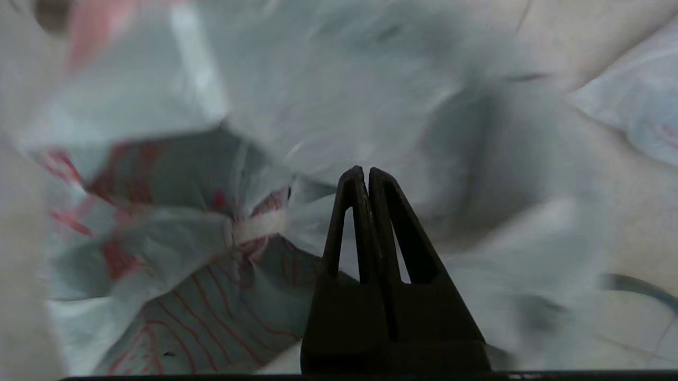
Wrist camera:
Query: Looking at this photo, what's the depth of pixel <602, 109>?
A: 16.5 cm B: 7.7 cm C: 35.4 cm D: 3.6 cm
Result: C
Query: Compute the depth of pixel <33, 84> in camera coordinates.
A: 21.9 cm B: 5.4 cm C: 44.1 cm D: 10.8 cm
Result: C
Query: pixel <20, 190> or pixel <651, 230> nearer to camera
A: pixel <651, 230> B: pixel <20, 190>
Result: A
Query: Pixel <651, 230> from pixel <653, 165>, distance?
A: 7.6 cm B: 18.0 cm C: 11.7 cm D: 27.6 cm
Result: A
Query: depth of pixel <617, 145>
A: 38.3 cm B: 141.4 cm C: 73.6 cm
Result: A
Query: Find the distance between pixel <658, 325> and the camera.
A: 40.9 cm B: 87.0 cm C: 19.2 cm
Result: A
